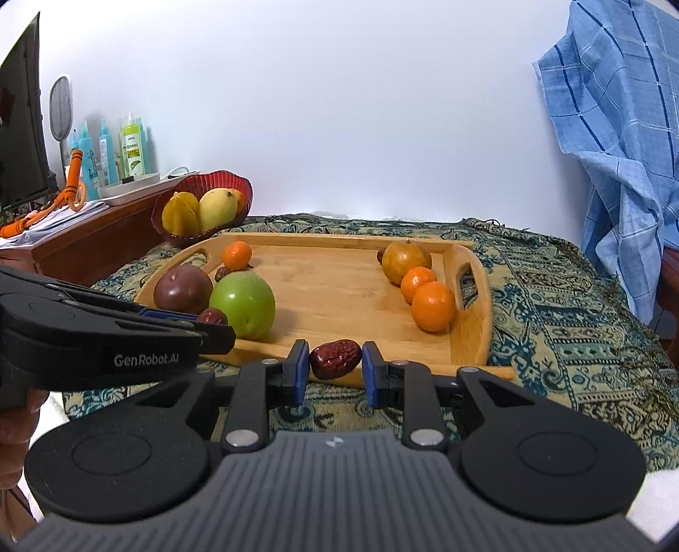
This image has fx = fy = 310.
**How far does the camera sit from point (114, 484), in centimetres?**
About 3.5 cm

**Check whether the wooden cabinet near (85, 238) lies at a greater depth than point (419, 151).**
No

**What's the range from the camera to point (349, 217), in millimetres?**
About 746 mm

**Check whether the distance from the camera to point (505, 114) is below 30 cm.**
No

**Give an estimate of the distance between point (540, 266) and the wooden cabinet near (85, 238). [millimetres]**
About 782 mm

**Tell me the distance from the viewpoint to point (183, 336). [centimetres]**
About 11.1 cm

